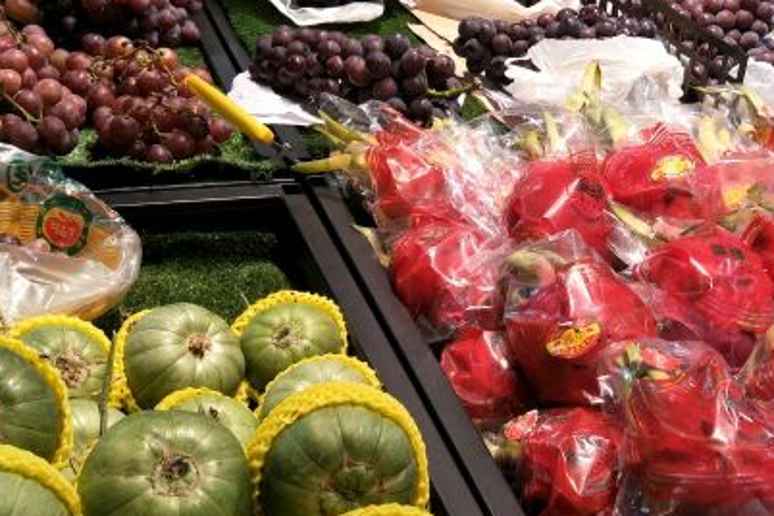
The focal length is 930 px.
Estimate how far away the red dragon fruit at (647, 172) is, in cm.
80.0
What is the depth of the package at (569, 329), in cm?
66.5
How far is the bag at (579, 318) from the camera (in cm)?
66.5
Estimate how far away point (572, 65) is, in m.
1.008
